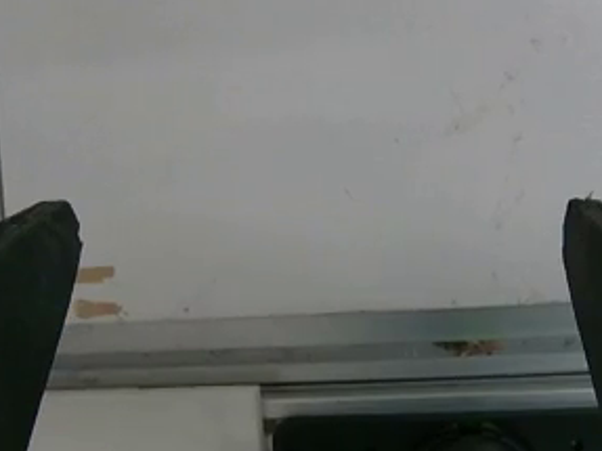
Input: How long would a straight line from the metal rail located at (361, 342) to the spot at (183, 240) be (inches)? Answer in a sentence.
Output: The segment joining the metal rail located at (361, 342) and the spot at (183, 240) has a length of 4.1 inches.
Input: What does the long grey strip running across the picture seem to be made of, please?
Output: Shiny metal
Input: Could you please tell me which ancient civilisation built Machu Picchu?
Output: Machu Picchu was built by the Inca.
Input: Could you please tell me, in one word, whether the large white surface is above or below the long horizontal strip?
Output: Above
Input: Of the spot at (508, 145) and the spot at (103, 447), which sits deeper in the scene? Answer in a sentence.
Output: Seen from the camera, of the spot at (508, 145) and the spot at (103, 447) the further one is the spot at (103, 447).
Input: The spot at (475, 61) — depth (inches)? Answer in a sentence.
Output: The spot at (475, 61) appears at a camera distance of 15.2 inches.
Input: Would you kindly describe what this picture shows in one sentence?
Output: Two dark gripper fingers frame a marked white surface with a grey strip along its lower edge, and below that are a white panel on the left and a dark area on the right.
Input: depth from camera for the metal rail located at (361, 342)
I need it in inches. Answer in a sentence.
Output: Measured from the camera, the metal rail located at (361, 342) is 16.5 inches away.
